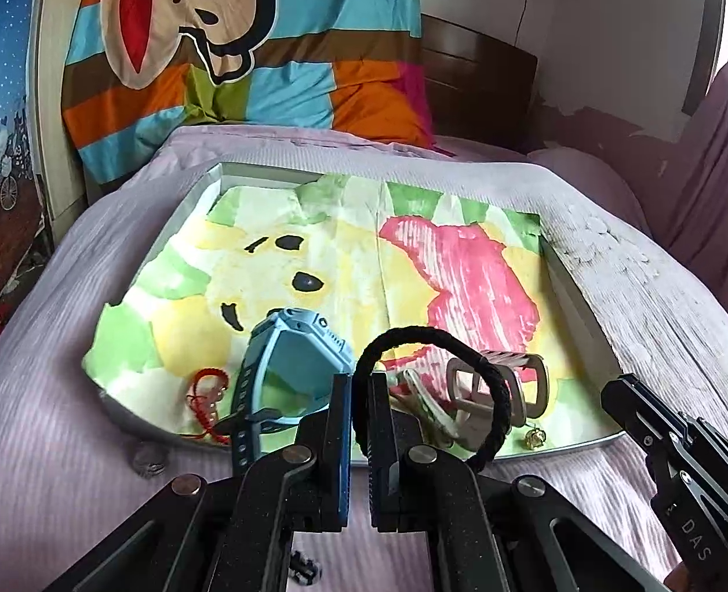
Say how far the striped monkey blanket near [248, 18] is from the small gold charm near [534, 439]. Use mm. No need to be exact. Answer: roughly 1387 millimetres
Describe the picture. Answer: A black gripper holds a black braided loop in front of a painted tray on a bed, with a blue watch, a red string bracelet and other small items in the tray.
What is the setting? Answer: It looks like a bedroom, with a bed covered in a pale lilac sheet.
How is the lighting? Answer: Soft light reaches the scene from the right, leaving the back of the room dimmer.
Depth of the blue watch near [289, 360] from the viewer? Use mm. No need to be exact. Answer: roughly 173 millimetres
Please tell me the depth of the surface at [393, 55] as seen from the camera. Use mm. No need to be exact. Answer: roughly 1106 millimetres
